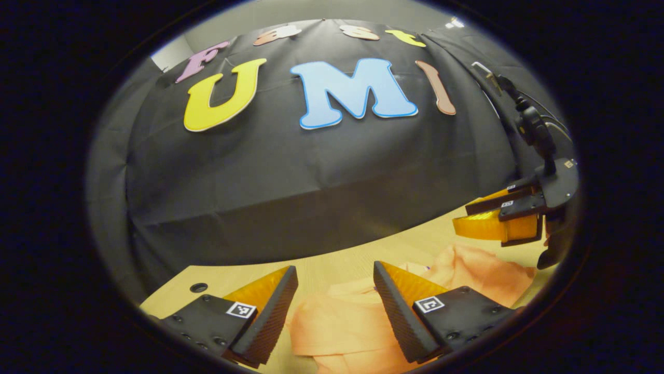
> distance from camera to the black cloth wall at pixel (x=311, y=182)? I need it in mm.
427 mm.
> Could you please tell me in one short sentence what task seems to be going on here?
Robotic grippers appear to be handling a piece of cloth on a table.
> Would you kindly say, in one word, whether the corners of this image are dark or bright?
Dark
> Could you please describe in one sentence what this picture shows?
A fisheye view shows black and yellow-orange grippers around an orange cloth on a light wooden table, with colourful letters on a black backdrop behind.
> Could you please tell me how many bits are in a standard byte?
Eight bits
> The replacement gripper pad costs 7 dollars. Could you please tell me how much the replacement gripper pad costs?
The replacement gripper pad costs 7 dollars.
